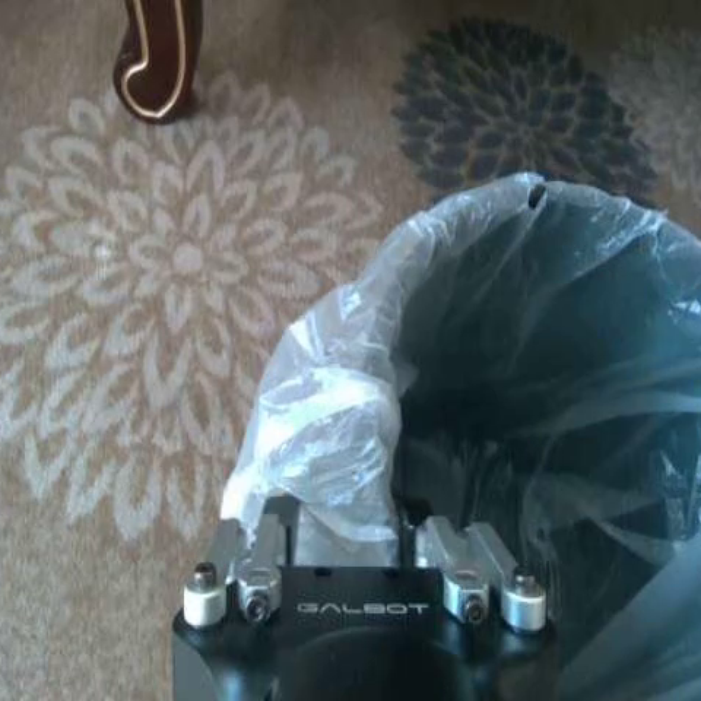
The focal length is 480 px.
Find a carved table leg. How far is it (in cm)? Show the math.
Pixel: (156, 60)
Endpoints: (119, 53), (196, 64)
Size in the image = √((196 − 119)² + (64 − 53)²) = 78 px
Real size ≈ 9.3 cm
Depth = focal length × real size ÷ size in the image = 480 × 9.3 ÷ 78 = 57.2 cm
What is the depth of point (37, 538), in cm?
41.9
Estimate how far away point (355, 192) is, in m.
0.617
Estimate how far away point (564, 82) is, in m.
0.758
